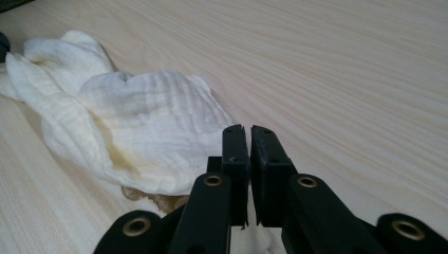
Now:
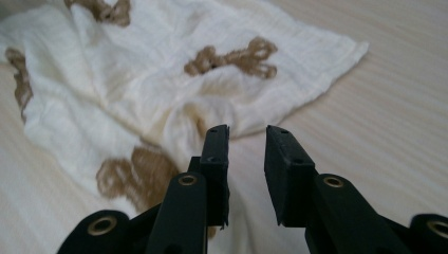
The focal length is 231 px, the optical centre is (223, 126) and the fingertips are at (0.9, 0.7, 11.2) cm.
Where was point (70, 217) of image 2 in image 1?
[100, 218]
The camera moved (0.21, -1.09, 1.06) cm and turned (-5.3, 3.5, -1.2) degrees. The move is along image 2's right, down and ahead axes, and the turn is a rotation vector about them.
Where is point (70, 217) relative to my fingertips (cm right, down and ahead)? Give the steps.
In image 1: (100, 218)
Lens distortion: small
Without the rotation = (100, 218) rotated by (5.3, -3.5, 1.2) degrees = (84, 194)
Shift in y = 194 − 217 = -23 px
Pixels from centre = 194 − 126 = 68 px
Depth = (focal length × move down − pixels from centre × move ahead) / shift = (231 × (-1.09) − 68 × 1.06) / (-23) = (-251.79 − 72.08) / (-23) = -323.87 / (-23) = 14.1 cm
Right of the camera ≈ -9.5 cm
Down from the camera ≈ 5.6 cm
From the fingertips = (right, down, depth) − fingertips = (-9.5, 5.6, 14.1) − (0.9, 0.7, 11.2) = (-10.4, 4.9, 2.9) cm
Between the fingers? no
